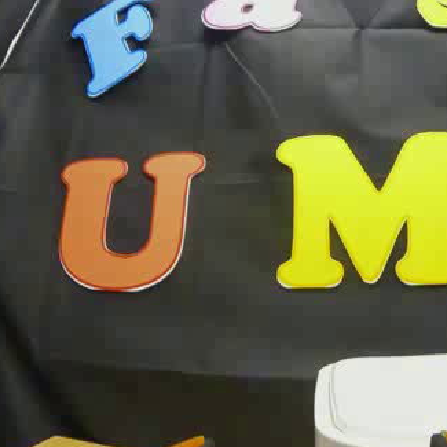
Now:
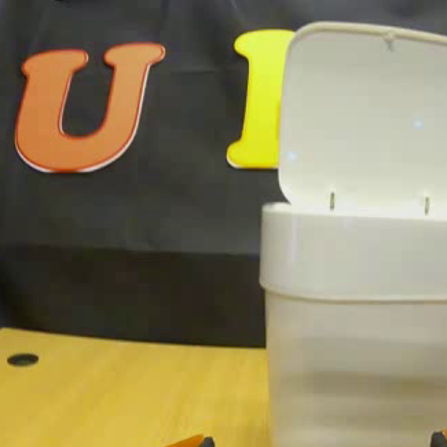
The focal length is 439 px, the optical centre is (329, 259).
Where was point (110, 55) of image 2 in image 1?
[150, 165]
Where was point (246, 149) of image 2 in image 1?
[297, 268]
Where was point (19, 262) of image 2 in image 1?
[70, 377]
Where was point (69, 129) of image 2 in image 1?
[113, 246]
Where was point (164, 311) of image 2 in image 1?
[221, 433]
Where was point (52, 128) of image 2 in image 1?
[97, 244]
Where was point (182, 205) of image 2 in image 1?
[235, 326]
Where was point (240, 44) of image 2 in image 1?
[282, 152]
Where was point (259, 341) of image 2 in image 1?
out of view
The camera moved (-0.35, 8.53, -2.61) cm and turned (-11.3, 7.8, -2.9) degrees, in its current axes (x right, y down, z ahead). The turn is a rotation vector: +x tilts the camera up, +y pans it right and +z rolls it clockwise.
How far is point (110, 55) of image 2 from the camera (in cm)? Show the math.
Match in image 1: (150, 165)
Lens distortion: too large to triangulate
Estimated depth ≈ 71.2 cm
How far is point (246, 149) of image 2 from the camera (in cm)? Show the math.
Match in image 1: (297, 268)
Lens distortion: too large to triangulate
Estimated depth ≈ 76.9 cm
